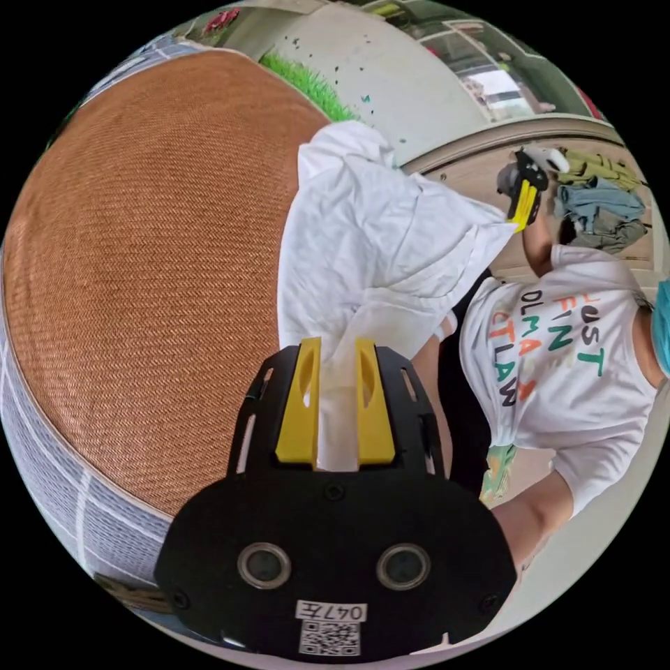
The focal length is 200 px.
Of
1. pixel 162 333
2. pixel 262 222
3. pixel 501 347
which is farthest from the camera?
pixel 501 347

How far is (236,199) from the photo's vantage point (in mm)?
218

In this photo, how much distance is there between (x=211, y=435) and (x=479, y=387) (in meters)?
0.524

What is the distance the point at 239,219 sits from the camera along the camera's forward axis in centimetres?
22.5

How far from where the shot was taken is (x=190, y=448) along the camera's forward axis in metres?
0.182

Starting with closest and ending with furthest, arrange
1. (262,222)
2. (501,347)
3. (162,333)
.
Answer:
(162,333)
(262,222)
(501,347)

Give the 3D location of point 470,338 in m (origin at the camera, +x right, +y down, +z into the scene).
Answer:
(0.312, -0.009, 0.403)

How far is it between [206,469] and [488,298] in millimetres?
662

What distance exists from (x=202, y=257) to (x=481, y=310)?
567 millimetres

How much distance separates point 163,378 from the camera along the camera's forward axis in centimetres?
17.3

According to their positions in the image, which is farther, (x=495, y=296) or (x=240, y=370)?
(x=495, y=296)

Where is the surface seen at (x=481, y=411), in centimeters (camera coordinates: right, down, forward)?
(34.3, 16.6, 37.8)

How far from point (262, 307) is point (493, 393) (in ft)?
1.674

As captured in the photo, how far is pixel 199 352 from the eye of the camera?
0.202 m

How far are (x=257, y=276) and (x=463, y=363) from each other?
45.2 cm

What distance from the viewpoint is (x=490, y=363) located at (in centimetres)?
37.4

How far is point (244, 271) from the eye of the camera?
0.234 metres

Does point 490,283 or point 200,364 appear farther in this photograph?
point 490,283

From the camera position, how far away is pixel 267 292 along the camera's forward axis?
0.252 metres

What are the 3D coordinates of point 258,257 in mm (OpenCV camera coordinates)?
(-110, -116, 244)

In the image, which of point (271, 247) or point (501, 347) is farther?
point (501, 347)

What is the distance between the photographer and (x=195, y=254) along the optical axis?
0.195 m

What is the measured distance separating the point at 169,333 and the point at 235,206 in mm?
195
